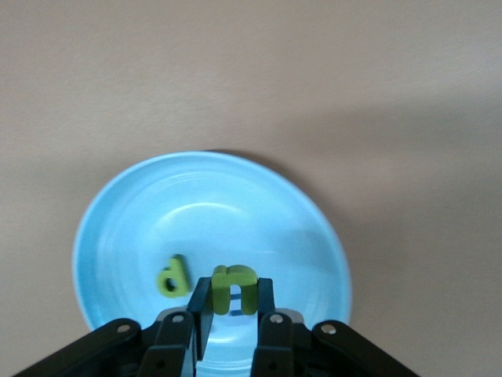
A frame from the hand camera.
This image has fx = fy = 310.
**Question:** If I drew a straight line from the translucent-looking chunky green plastic letter near (173, 283) to the blue plate near (213, 208), how long would it be, in centimetres? A rough figure will do. Leave out the unit.
**Answer:** 7

**Question:** Estimate how far from the lens the translucent-looking chunky green plastic letter near (173, 283) is. (in centimetres) A rough figure will do. Leave out the unit.
**Answer:** 24

